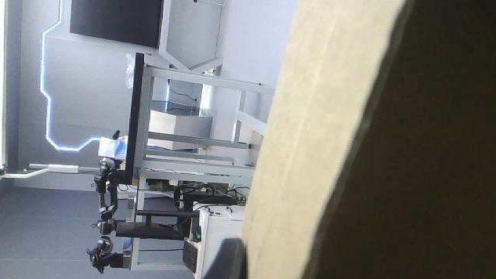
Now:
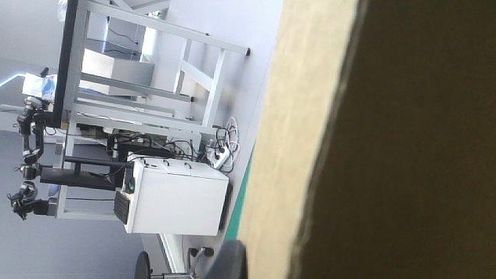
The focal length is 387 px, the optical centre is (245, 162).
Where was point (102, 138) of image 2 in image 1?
[168, 190]
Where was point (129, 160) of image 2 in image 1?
[195, 209]
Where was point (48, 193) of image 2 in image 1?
[122, 246]
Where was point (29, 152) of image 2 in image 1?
[105, 209]
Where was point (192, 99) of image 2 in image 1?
[250, 146]
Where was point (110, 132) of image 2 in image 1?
[176, 184]
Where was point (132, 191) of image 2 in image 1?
[199, 240]
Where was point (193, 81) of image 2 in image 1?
[250, 128]
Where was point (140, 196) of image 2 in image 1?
[207, 244]
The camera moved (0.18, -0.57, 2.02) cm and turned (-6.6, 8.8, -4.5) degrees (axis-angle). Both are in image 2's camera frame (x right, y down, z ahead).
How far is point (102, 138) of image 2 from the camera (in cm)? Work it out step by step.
In image 1: (168, 190)
Lens distortion: small
Corrected for the turn = (168, 190) rotated by (6.6, -8.8, 4.5) degrees = (104, 137)
Disparity in x = 104 − 102 = 2 px, too small to triangulate
Estimated depth ≈ 316.2 cm
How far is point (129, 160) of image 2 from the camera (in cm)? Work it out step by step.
In image 1: (195, 209)
Lens distortion: small
Corrected for the turn = (195, 209) rotated by (6.6, -8.8, 4.5) degrees = (131, 158)
Disparity in x = 131 − 129 = 2 px, too small to triangulate
Estimated depth ≈ 266.8 cm
